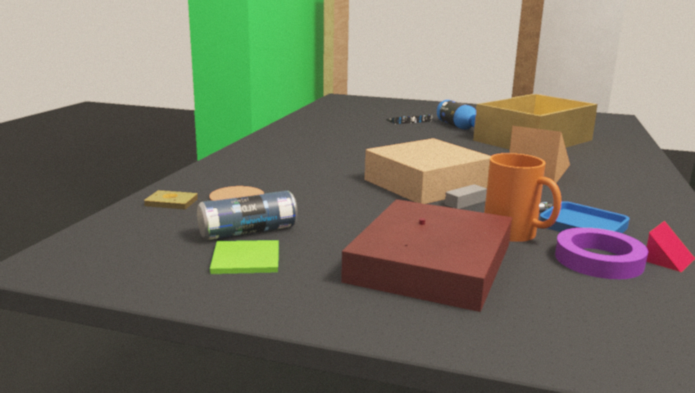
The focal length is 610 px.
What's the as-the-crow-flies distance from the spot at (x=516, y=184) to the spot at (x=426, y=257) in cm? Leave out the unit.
20.9
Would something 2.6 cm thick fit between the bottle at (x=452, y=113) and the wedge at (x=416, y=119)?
No.
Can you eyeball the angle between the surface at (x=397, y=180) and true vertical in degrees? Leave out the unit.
0
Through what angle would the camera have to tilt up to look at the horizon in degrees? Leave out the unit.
19
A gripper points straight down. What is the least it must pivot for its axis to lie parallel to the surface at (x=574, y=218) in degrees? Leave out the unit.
90
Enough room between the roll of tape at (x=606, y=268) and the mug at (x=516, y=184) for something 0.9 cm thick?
Yes.
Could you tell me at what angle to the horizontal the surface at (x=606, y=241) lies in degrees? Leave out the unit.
90
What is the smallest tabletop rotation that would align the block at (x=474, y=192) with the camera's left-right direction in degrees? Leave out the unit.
38
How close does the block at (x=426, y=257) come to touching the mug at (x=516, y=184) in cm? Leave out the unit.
1.4
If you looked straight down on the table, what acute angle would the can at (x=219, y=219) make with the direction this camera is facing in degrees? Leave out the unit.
63
